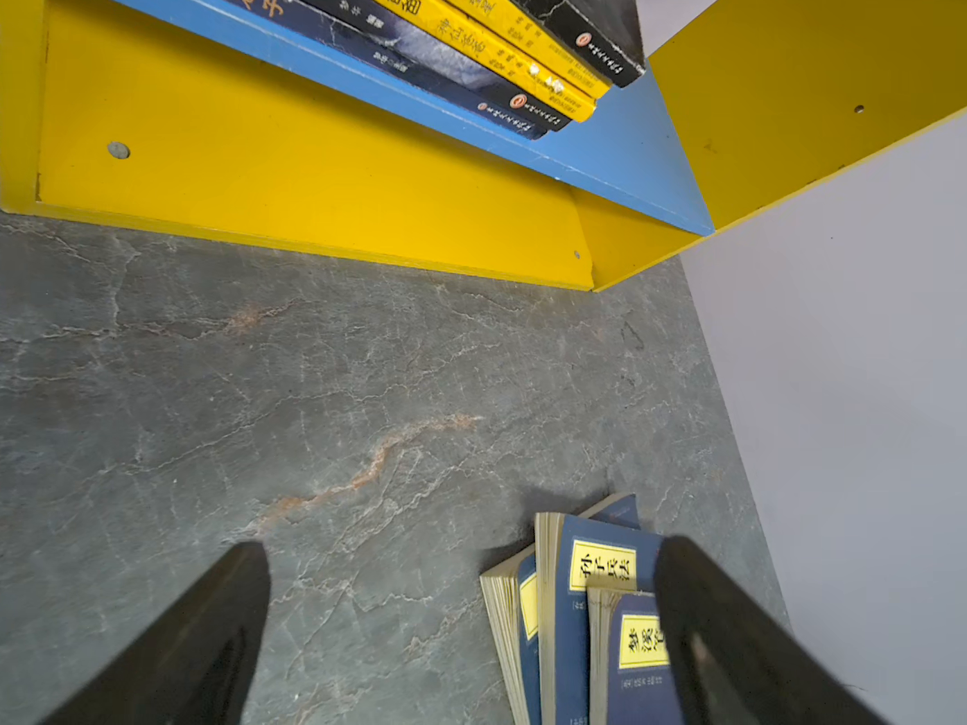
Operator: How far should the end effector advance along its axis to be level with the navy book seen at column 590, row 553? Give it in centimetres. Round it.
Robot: That'd be 17 cm.
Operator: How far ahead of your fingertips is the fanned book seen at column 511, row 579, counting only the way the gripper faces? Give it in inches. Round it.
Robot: Roughly 5 in ahead of the tips.
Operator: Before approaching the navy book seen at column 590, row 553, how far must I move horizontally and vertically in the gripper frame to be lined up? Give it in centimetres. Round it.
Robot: The sideways and vertical offset from the gripper's axis to the navy book seen at column 590, row 553 is 10 cm right and 22 cm down.
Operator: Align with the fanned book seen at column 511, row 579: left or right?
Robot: Hmm, right.
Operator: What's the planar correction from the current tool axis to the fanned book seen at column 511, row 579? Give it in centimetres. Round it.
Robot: It's 4 cm right and 20 cm down in the gripper's frame.
